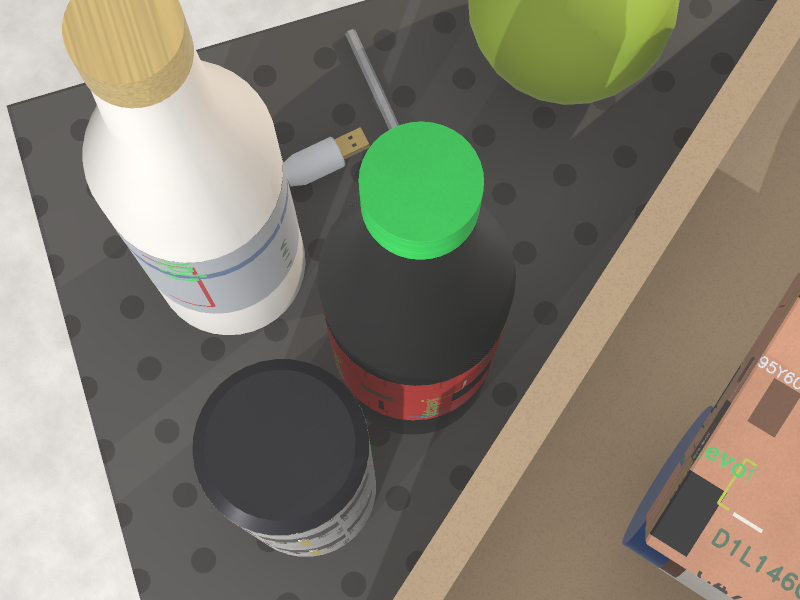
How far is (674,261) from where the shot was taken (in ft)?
1.88

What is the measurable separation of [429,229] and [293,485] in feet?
0.38

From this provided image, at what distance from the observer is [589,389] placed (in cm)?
56.2

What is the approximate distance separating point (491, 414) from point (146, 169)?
0.21 meters

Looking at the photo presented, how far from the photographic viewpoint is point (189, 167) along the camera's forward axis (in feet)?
1.33

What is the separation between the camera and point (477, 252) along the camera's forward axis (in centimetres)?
39.6

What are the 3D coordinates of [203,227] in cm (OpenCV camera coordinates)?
(-5.9, -2.2, 43.0)

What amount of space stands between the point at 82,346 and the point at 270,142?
0.17 meters

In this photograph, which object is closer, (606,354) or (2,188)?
(606,354)

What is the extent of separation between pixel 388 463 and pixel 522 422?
17.4cm

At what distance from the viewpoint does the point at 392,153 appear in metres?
0.34

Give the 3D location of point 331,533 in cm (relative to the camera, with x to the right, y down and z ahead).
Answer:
(-2.2, 7.6, 47.0)

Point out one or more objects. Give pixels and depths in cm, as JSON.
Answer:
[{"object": "bottle", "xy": [185, 166], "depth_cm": 40.6}, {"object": "plug", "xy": [323, 157], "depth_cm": 57.4}]

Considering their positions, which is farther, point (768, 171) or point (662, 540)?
point (768, 171)

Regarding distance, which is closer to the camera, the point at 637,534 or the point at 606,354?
the point at 637,534

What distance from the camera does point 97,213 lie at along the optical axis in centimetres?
58.1

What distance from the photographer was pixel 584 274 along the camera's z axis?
575 mm

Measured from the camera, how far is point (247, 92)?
43.5 centimetres
